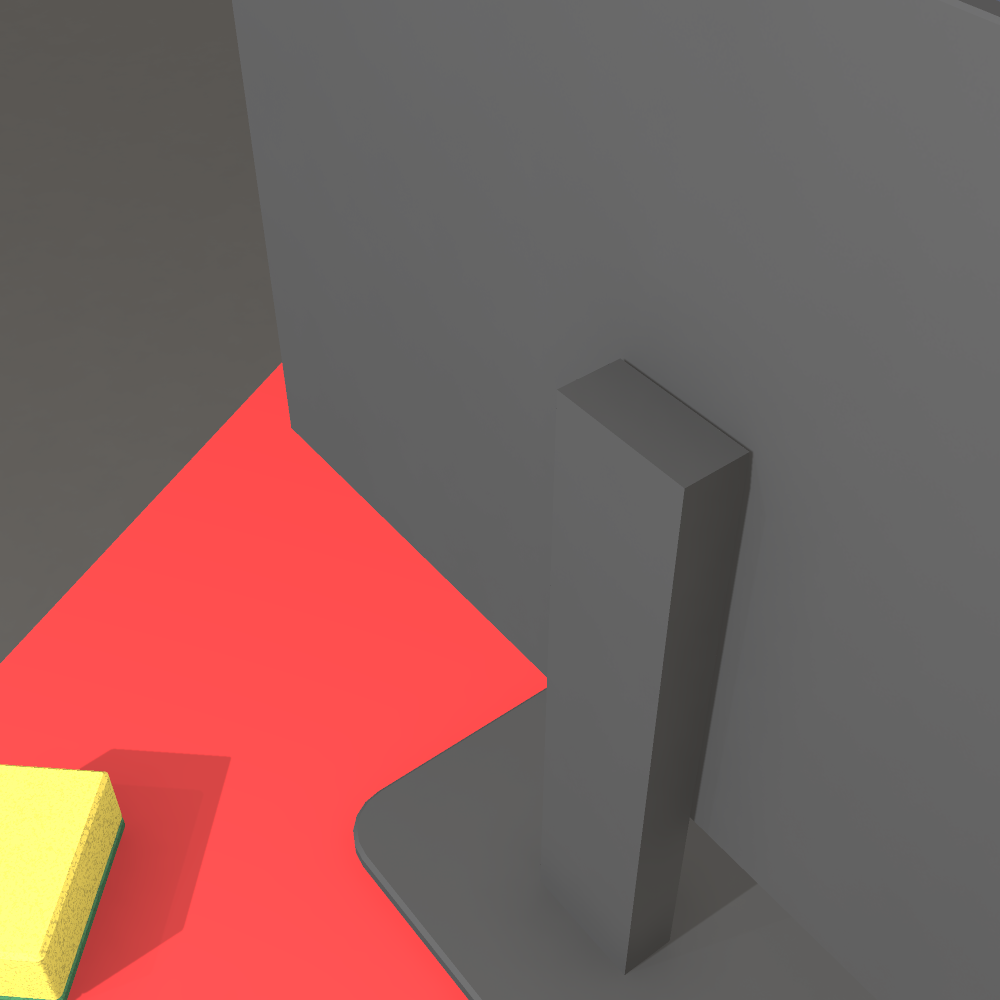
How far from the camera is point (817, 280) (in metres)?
0.33

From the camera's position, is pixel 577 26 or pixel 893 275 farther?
pixel 577 26

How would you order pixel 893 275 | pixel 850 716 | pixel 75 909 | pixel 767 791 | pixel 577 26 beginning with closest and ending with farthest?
pixel 893 275 → pixel 577 26 → pixel 850 716 → pixel 767 791 → pixel 75 909

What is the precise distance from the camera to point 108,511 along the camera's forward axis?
74.67 inches

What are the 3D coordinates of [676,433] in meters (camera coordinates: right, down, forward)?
(0.050, -0.019, 0.388)

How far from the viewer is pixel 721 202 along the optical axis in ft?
1.15

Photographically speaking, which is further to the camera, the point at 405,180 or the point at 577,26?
the point at 405,180

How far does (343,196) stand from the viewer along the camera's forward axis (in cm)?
52.0

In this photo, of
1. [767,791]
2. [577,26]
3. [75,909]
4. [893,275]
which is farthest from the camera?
[75,909]

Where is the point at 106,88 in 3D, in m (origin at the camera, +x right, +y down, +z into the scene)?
(-0.824, -0.862, 2.839)

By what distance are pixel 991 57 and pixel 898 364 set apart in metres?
0.08

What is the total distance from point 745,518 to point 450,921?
262 mm

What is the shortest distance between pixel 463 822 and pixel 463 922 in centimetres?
4.9

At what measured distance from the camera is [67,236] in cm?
241.9

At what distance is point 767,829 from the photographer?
18.32 inches

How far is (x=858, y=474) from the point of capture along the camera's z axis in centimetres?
35.1

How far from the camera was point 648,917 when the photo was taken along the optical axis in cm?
53.5

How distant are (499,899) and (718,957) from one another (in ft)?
0.31

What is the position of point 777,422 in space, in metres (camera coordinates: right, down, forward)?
(0.075, -0.021, 0.369)

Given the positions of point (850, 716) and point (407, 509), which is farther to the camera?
point (407, 509)

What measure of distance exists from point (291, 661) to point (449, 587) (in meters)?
0.09

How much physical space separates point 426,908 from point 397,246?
0.28m

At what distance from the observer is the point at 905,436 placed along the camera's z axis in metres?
0.33
